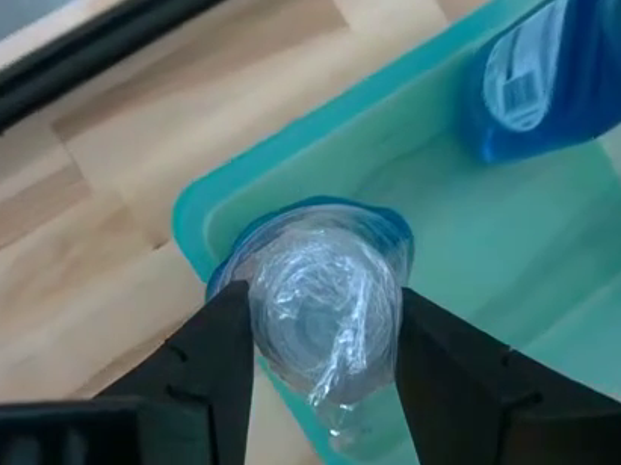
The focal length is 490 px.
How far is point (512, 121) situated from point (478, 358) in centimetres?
19.9

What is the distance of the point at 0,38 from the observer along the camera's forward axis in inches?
9.72

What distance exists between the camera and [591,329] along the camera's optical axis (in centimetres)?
30.5

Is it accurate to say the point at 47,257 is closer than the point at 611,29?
No

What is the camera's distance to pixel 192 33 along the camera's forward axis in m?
0.27

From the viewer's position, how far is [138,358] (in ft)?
0.84

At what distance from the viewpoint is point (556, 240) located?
303 mm

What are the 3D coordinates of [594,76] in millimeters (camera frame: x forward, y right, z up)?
(194, 110, 61)

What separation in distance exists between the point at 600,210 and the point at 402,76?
0.487 feet

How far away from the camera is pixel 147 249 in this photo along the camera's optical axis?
259 mm

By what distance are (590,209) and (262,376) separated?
0.22 metres

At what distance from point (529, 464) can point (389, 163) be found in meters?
0.24

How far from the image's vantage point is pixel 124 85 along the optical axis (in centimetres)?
26.0

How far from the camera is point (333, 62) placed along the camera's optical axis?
0.926 ft

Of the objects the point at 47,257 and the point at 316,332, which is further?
the point at 47,257

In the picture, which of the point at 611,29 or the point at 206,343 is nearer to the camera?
the point at 206,343

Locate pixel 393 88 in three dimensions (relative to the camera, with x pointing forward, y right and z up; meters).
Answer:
(0.287, 0.048, 0.084)

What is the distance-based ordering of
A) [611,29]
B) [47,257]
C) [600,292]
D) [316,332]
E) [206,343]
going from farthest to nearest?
[600,292], [47,257], [611,29], [316,332], [206,343]

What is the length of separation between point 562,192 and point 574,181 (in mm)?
11

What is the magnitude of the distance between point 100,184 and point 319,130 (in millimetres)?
124

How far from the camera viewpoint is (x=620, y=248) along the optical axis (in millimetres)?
310

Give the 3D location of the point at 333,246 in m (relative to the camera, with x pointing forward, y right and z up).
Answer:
(0.104, 0.005, -0.003)

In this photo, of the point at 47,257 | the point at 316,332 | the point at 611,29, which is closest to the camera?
the point at 316,332
